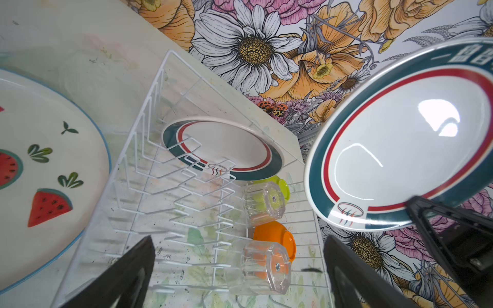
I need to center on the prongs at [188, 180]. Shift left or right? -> Hmm, left.
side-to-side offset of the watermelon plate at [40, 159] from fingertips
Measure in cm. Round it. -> Roughly 22 cm left for the watermelon plate at [40, 159].
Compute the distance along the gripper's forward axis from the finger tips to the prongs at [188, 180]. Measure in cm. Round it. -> I'd say 21 cm.
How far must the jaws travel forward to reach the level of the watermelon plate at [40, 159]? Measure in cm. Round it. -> Looks like 11 cm.
